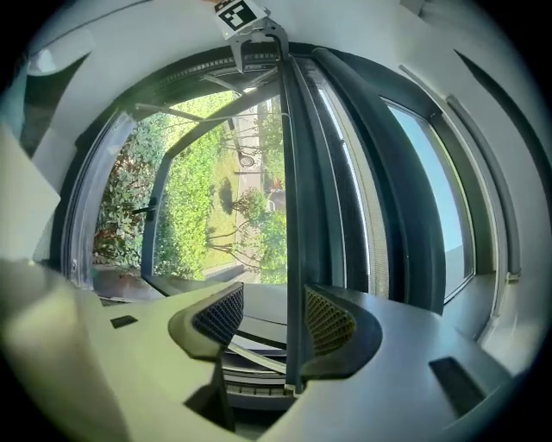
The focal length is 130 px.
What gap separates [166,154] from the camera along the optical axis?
1.859 ft

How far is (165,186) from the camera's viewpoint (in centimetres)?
54.1

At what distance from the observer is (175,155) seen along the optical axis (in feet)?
1.92

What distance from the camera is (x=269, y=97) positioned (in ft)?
1.17

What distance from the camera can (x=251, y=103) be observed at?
1.231 feet

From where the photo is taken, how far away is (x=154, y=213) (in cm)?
48.7
